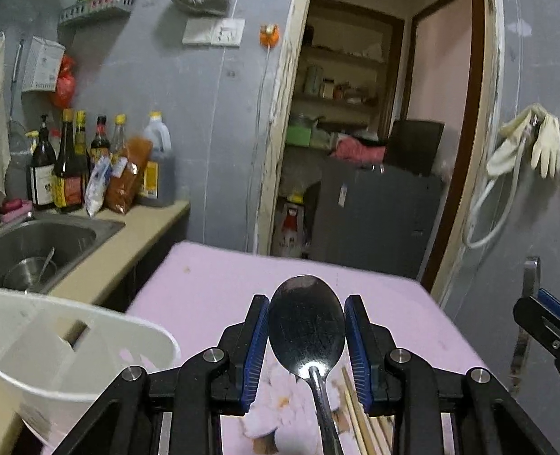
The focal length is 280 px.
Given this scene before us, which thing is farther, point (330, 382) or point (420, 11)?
point (420, 11)

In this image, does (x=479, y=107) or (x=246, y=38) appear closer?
(x=246, y=38)

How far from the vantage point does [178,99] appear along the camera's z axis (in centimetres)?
68.8

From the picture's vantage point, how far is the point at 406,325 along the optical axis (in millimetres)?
356

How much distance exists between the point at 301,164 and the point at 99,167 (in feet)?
5.283

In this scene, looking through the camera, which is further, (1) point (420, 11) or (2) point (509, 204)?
(1) point (420, 11)

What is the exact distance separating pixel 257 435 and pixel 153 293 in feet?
0.813

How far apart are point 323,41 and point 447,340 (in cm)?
213.0

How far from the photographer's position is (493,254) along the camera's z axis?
2.592ft

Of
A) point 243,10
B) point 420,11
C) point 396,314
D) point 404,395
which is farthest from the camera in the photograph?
point 420,11

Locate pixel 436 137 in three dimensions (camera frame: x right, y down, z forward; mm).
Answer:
(749, -444, 1134)

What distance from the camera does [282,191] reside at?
210.1cm

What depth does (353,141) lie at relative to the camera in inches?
70.64

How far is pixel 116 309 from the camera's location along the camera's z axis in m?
0.384

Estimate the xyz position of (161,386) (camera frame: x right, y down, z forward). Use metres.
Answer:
(-0.038, 0.048, 0.069)

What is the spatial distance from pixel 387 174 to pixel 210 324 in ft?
3.543

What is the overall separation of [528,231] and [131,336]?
1.021 meters

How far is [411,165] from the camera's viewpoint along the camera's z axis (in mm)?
1332

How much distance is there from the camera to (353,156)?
176.2cm

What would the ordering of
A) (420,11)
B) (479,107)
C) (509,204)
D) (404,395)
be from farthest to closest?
(420,11) → (479,107) → (509,204) → (404,395)

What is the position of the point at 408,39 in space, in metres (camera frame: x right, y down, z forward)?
(0.931, -1.441, 1.559)

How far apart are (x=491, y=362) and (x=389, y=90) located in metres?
1.858

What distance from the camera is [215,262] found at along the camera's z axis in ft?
1.490
